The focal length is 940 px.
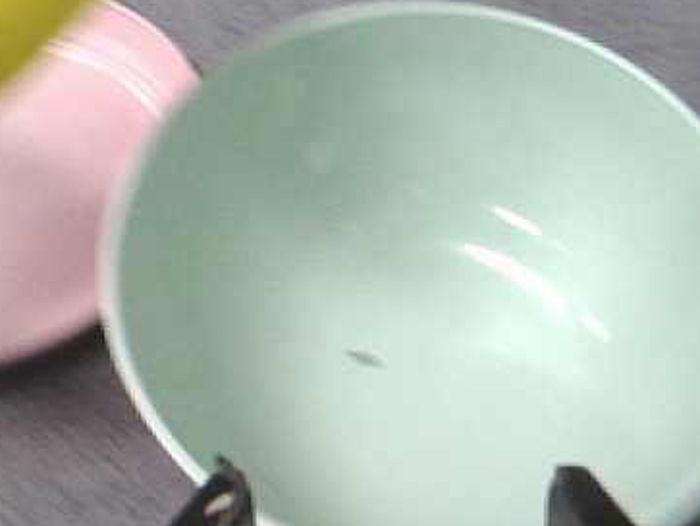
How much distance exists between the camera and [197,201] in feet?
1.062

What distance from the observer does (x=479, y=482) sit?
1.027 ft

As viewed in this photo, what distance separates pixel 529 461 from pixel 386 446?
0.049 meters

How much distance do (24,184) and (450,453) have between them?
8.62 inches

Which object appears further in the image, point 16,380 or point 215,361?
point 16,380

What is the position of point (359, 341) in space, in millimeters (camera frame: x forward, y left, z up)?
(354, -4, -30)

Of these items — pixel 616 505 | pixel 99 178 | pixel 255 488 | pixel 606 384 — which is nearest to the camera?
pixel 616 505

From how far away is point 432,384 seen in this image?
34.5 centimetres

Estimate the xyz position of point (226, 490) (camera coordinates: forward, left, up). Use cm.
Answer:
(10.7, 1.4, -2.6)

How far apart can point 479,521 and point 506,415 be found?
0.152 ft

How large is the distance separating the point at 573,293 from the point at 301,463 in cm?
12.0

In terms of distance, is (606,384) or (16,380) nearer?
(606,384)

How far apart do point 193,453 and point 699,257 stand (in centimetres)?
16.7

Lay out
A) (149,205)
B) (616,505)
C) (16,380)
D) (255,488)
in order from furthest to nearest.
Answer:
(16,380), (149,205), (255,488), (616,505)

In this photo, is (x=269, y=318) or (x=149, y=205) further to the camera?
(x=269, y=318)

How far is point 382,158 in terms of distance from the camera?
1.200ft

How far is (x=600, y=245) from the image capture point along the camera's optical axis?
345 millimetres

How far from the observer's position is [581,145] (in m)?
0.340

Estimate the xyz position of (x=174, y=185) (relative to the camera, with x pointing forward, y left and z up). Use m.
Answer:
(0.314, 0.057, 0.025)

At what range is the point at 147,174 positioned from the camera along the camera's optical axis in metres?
0.302

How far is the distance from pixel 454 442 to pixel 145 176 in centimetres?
13.7

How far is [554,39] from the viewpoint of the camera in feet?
1.066

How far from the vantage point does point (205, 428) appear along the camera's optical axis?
0.282 metres
